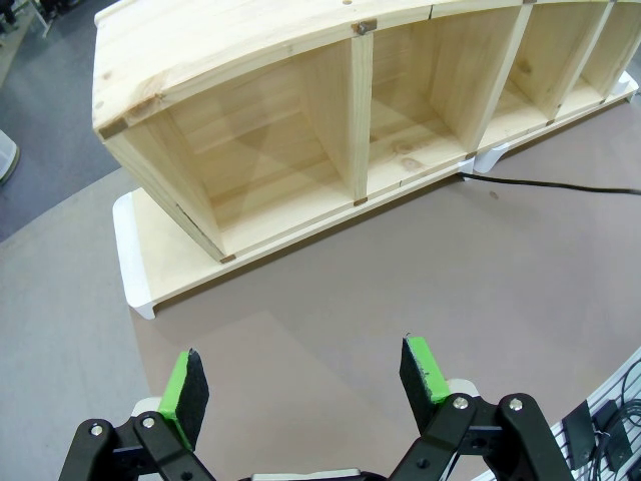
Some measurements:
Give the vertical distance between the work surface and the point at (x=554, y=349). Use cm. around 0.0 centimetres
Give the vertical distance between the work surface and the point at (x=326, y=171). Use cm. around 6.8 centimetres
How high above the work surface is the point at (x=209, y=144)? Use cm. around 8.2 centimetres
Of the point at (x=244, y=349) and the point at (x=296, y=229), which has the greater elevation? the point at (x=296, y=229)
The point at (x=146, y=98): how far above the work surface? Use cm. around 33.7 centimetres
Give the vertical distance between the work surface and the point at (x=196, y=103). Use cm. around 16.2 centimetres
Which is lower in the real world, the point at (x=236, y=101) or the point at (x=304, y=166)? the point at (x=304, y=166)
